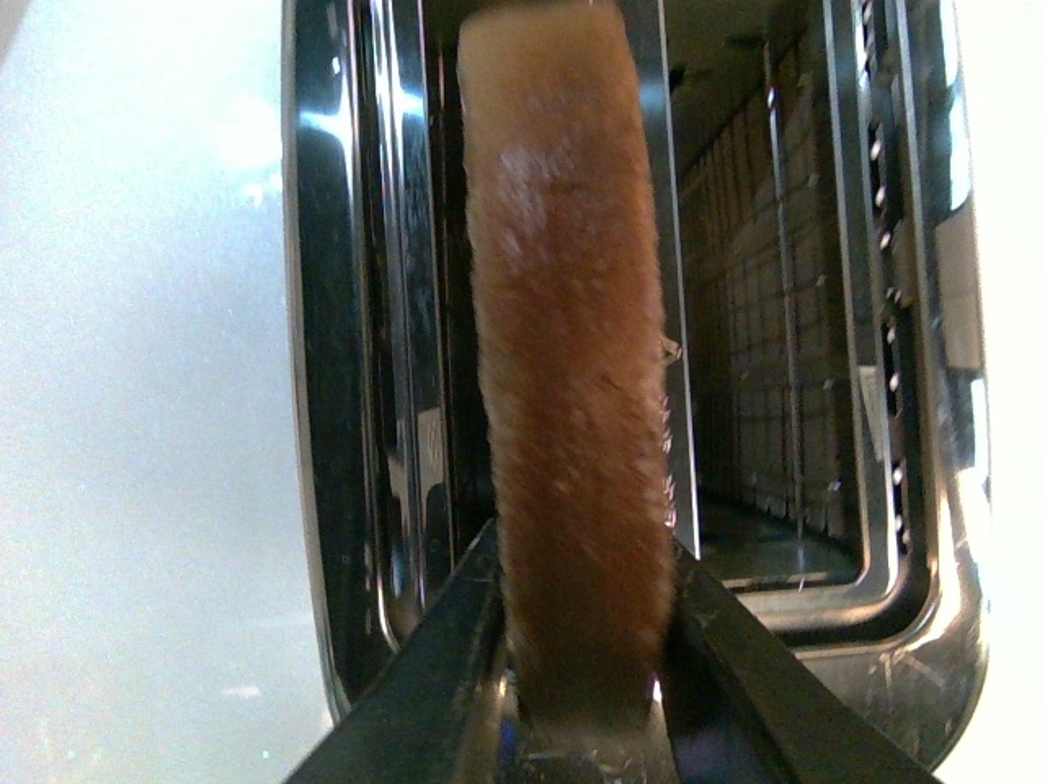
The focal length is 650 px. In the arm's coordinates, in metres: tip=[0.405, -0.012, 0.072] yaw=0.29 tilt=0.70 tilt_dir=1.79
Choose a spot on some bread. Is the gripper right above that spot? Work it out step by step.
Bread: pixel (564, 361)
Going straight down, the gripper lands at: (573, 545)
Error right in the picture ≈ -0.006 m
Error up in the picture ≈ 0.021 m
Picture right, in the arm's axes = (cos(yaw), sin(yaw)) = (cos(0.29), sin(0.29)) = (0.958, 0.286)
Picture up, in the arm's axes = (-sin(yaw), cos(yaw)) = (-0.286, 0.958)
Move = error right × picture right + error up × picture up = -0.006 × (0.958, 0.286) + 0.021 × (-0.286, 0.958) = (-0.012, 0.018) m
Goal = tip + move = (0.405, -0.012) + (-0.012, 0.018) = (0.393, 0.006) m
Length of the move = √((-0.012)² + 0.018²) = 0.022 m
Lined up (within 0.02 m)? 0.022 ≥ 0.02, so no
